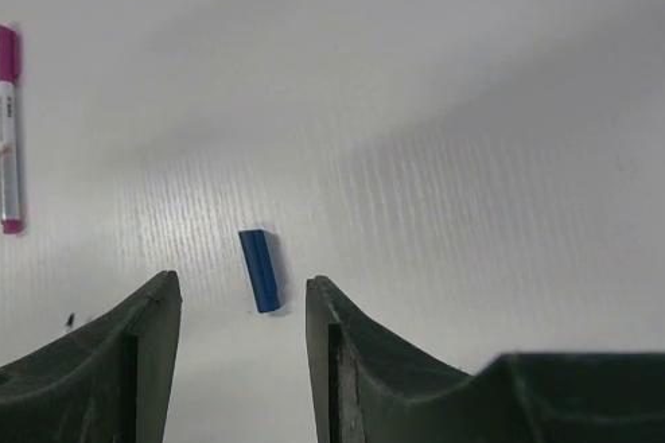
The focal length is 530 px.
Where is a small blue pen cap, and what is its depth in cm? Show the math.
Location: (255, 245)
Opposite edges: (251, 231), (271, 311)
Span in pixels = sqrt((271 - 251)^2 + (311 - 231)^2) = 82 px
True span ≈ 3.9 cm
Distance = focal length * true span / span in pixels = 530 * 3.9 / 82 = 25.2 cm
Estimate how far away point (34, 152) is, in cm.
32.9
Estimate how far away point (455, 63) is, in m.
0.238
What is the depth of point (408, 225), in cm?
23.5
